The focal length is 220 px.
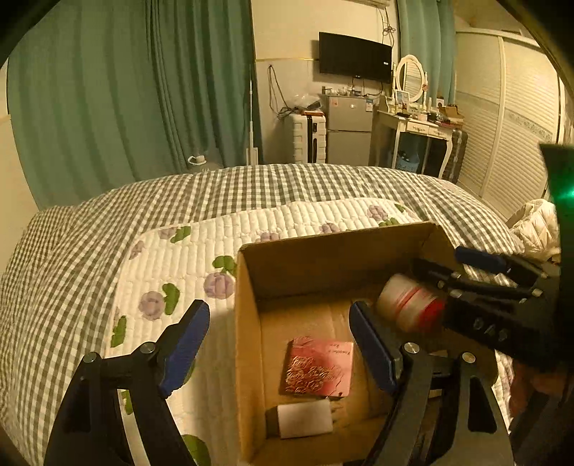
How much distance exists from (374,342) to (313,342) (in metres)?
0.17

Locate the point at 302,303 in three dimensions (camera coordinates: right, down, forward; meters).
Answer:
(0.030, 0.073, 0.271)

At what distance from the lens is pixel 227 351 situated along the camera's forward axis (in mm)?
234

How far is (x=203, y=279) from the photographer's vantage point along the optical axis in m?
0.30

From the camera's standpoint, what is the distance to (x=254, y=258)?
0.21m

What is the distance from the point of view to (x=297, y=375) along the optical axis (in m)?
0.21

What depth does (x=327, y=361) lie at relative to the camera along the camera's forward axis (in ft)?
0.70

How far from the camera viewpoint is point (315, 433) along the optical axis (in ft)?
0.51

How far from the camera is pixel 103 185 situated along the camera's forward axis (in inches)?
37.56

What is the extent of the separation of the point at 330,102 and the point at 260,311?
1708 mm

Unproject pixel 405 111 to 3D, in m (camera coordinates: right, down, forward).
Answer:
(1.159, -1.219, 1.488)

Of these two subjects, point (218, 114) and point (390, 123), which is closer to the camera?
point (390, 123)

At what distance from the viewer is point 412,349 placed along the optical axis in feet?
0.23

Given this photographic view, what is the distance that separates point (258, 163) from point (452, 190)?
188.4 cm

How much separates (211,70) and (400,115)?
1727mm

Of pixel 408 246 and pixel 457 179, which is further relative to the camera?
pixel 457 179

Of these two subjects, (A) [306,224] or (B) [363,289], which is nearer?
(B) [363,289]
